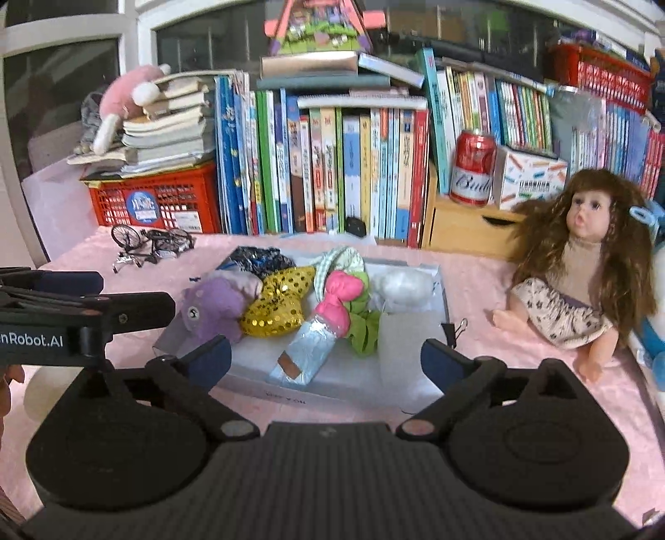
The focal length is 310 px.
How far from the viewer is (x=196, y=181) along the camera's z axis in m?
0.50

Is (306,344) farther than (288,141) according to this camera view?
No

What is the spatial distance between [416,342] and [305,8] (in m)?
0.57

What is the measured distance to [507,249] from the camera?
468mm

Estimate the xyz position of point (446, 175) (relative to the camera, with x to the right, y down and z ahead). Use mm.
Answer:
(195, -149, 478)

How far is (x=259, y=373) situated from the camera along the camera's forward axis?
0.30 metres

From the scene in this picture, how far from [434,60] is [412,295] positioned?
0.38 metres

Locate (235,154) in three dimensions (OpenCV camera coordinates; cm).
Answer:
(-16.1, -19.0, 49.1)

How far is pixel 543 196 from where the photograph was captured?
1.351 feet

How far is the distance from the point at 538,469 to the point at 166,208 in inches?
25.72

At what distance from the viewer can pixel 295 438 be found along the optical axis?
0.05 meters

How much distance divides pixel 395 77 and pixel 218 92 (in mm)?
286

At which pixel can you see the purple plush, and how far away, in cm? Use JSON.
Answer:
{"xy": [215, 310], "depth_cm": 31.7}

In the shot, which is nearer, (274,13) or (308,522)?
(308,522)

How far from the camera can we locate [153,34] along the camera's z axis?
0.57 m

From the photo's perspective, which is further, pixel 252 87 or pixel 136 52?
pixel 136 52

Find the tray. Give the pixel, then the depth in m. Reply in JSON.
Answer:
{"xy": [374, 386], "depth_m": 0.281}

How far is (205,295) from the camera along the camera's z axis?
1.040 ft

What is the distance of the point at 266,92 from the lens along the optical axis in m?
0.45
